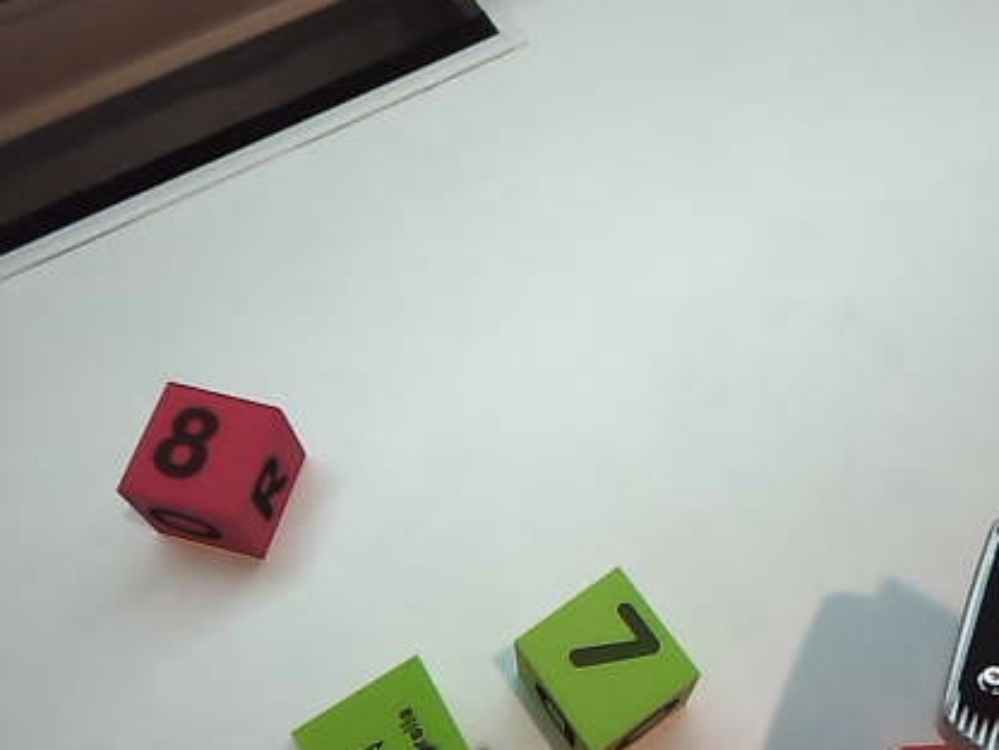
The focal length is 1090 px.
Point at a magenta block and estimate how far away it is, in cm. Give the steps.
Location: (210, 469)
Opposite edges: (140, 438), (289, 498)
Apparent size = sqrt((289 - 140)^2 + (498 - 438)^2) = 161 px
Actual size: about 6.7 cm
Distance = focal length * actual size / apparent size = 1090 * 6.7 / 161 = 45.4 cm
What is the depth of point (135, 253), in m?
0.549
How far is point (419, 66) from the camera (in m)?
0.605
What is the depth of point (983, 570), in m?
0.321
